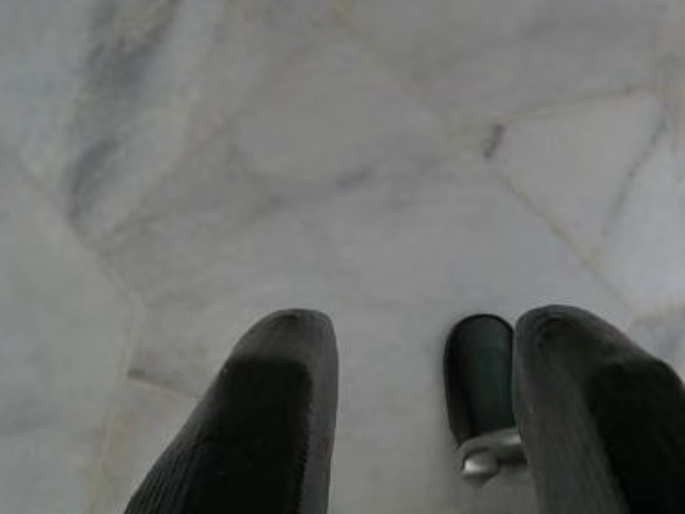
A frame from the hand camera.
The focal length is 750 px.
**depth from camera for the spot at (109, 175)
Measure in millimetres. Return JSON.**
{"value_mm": 711}

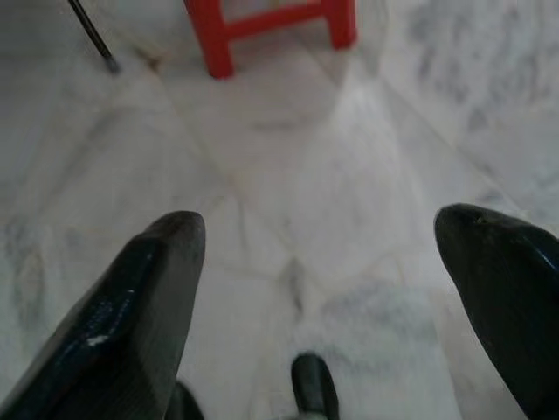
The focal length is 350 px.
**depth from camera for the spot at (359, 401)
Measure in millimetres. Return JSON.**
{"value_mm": 592}

